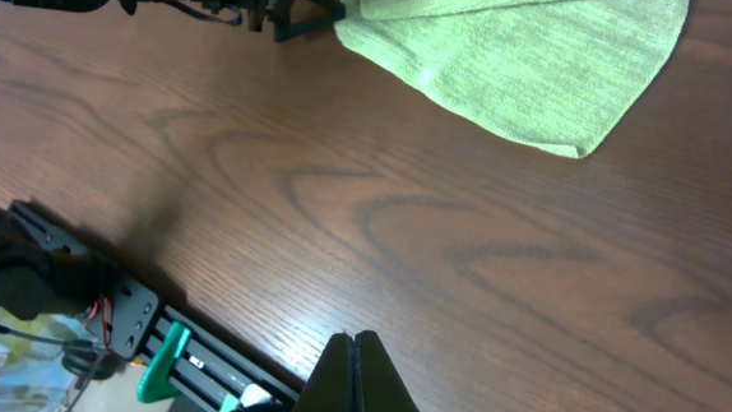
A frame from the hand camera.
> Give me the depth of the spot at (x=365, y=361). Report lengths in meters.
0.077m.
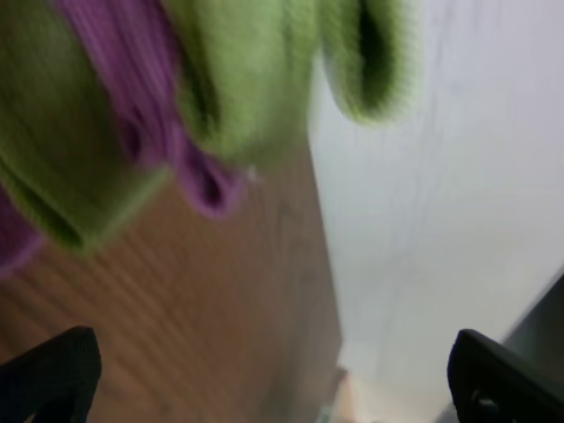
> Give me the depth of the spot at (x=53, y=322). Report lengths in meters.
0.208m.
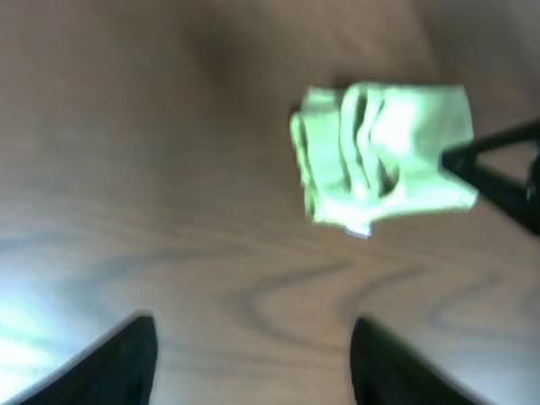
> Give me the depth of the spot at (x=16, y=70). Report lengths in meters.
0.213m.
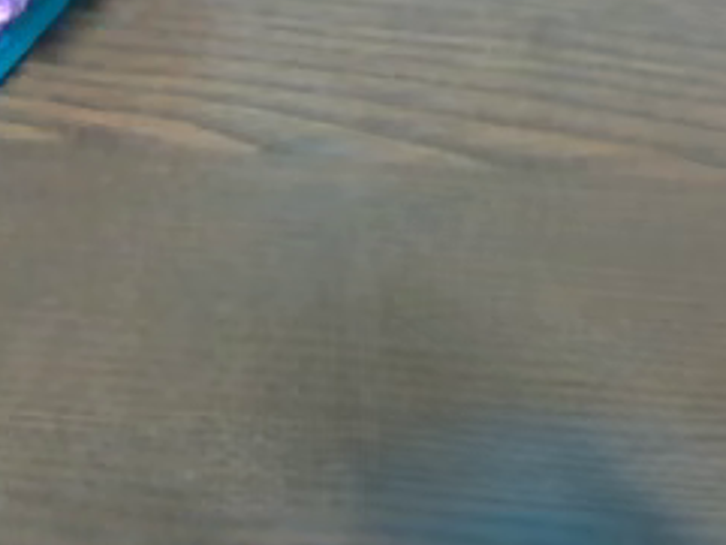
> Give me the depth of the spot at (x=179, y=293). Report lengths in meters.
0.278m.
